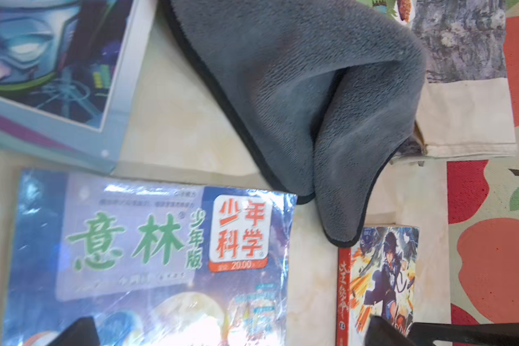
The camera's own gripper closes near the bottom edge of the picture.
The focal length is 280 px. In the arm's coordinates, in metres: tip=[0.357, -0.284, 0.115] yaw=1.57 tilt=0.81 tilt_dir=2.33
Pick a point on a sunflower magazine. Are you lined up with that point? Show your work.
Sunflower magazine: pixel (148, 270)
Going straight down, the gripper lands at: (136, 265)
Error right in the picture ≈ 0.008 m
Error up in the picture ≈ -0.005 m
Picture right, in the arm's axes = (cos(yaw), sin(yaw)) = (cos(1.57), sin(1.57)) = (0.001, 1.000)
Picture up, in the arm's axes = (-sin(yaw), cos(yaw)) = (-1.000, 0.001)
Move = error right × picture right + error up × picture up = 0.008 × (0.001, 1.000) + (-0.005) × (-1.000, 0.001) = (0.005, 0.008) m
New position = tip + move = (0.357, -0.284) + (0.005, 0.008) = (0.362, -0.276) m
Length of the move = √(0.005² + 0.008²) = 0.009 m
Lined up (within 0.02 m)? 0.009 < 0.02, so yes
